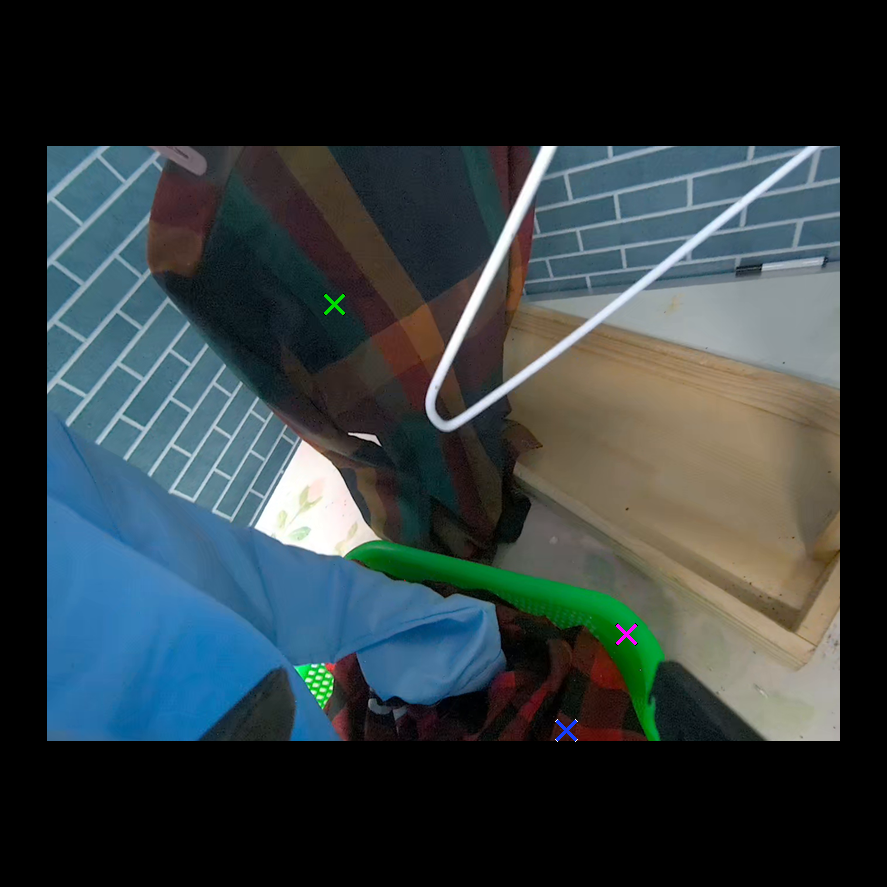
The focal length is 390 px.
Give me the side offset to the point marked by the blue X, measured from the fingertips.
Estimate: 0.076 metres to the right.
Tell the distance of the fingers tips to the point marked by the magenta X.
Close to 0.282 metres.
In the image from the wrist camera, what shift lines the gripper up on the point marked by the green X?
Move the gripper 0.130 metres to the left and 0.039 metres up.
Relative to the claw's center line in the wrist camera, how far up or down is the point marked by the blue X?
A correction of 0.221 metres down.
